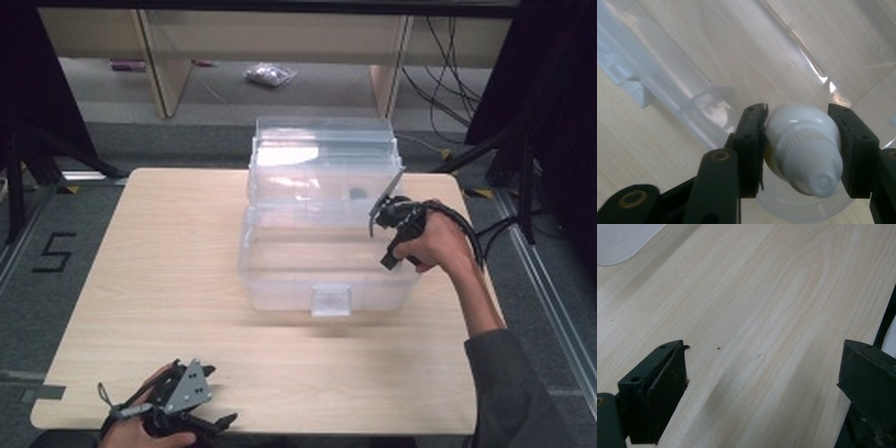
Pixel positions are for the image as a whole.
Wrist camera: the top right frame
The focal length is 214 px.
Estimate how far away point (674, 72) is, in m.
0.205
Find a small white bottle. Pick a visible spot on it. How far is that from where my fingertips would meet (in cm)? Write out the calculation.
Where the fingertips would meet: at (793, 118), depth ~ 11.2 cm
Small white bottle: at (804, 147), depth ~ 7.1 cm
Ahead = object depth - fingertip depth = 7.1 - 11.2 = -4.1 cm
Right of the fingertips ~ 0.1 cm
Down from the fingertips ~ 0.7 cm
Distance = sqrt(ahead**2 + right**2 + down**2) = sqrt((-4.1)**2 + 0.1**2 + 0.7**2) = 4.2 cm
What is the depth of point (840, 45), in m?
0.209
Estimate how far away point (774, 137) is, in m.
0.085
